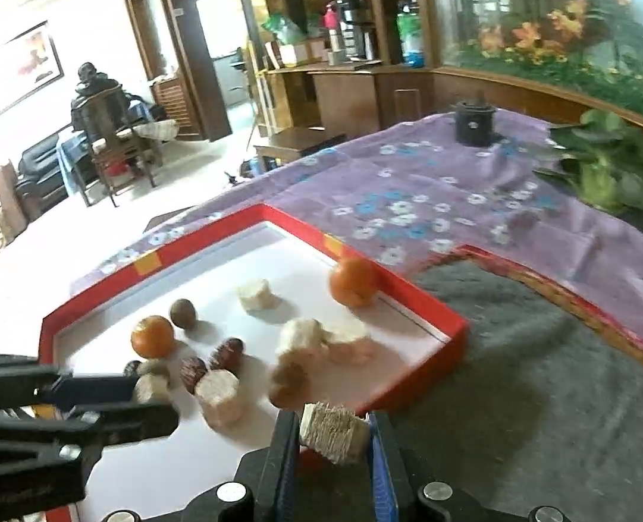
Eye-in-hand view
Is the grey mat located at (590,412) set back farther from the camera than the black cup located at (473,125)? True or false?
false

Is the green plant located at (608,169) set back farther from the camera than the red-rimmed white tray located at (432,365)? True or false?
true

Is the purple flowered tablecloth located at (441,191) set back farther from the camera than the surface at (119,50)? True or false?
false

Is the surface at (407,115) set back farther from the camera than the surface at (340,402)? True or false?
true

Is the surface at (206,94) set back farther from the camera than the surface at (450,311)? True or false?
true

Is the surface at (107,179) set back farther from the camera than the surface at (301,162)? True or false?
true

